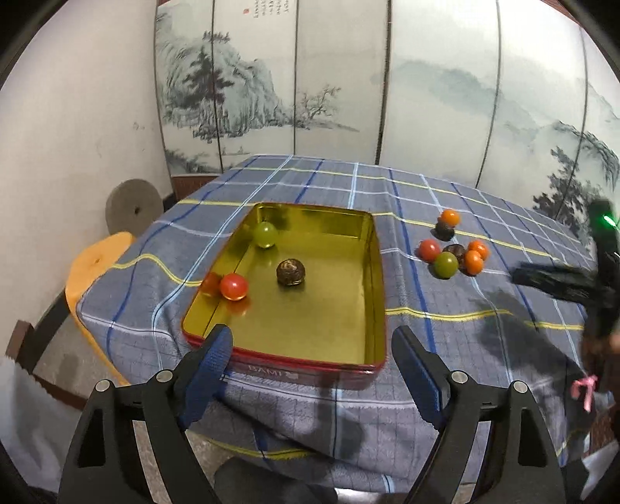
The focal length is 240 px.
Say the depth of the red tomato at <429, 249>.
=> about 31.7 cm
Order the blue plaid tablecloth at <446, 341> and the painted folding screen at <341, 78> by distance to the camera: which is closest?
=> the blue plaid tablecloth
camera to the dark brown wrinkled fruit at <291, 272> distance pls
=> about 27.6 cm
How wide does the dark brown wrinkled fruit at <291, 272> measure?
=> about 3.6 cm
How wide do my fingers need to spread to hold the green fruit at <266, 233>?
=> about 3.6 cm
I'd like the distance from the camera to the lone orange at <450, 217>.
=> about 39.9 cm
